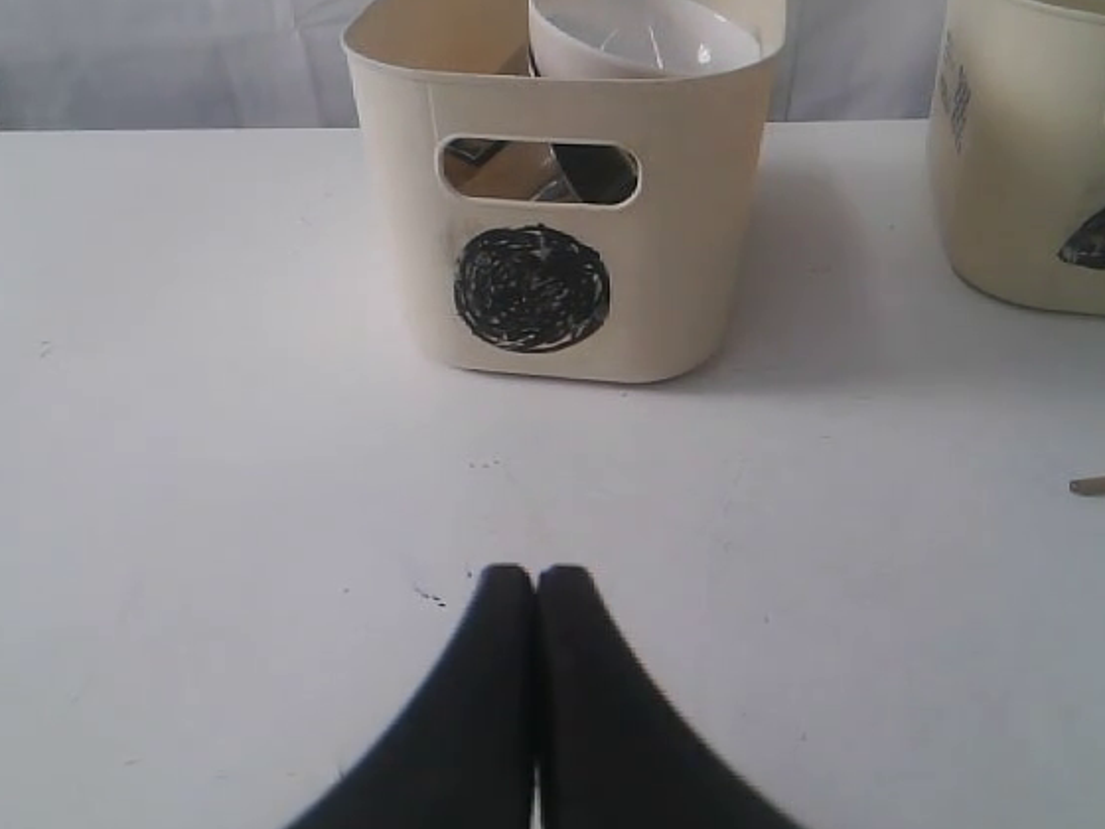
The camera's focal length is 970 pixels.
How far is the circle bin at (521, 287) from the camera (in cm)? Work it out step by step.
Actual size ≈ 15.6 cm
Opposite edges: (369, 164), (756, 164)
Apparent size = 756 - 369 = 387 px
Depth = focal length * actual size / apparent size = 970 * 15.6 / 387 = 39.1 cm
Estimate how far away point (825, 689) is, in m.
0.30
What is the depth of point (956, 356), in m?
0.46
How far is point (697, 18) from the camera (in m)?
0.49
